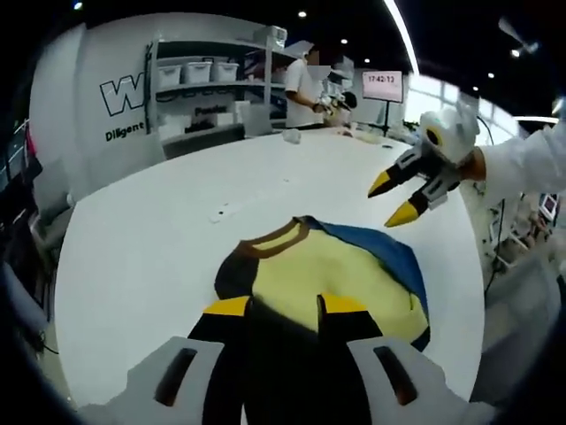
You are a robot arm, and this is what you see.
Along the viewing direction, how far away is the white table at <159, 239>, in m?

roughly 0.311 m

Judge whether the garment at <337, 279> lies more than 0.1 m away from the camera.

yes

Which of the point at <438, 282> and the point at <194, 169> is at the greater distance from the camera?

the point at <194, 169>

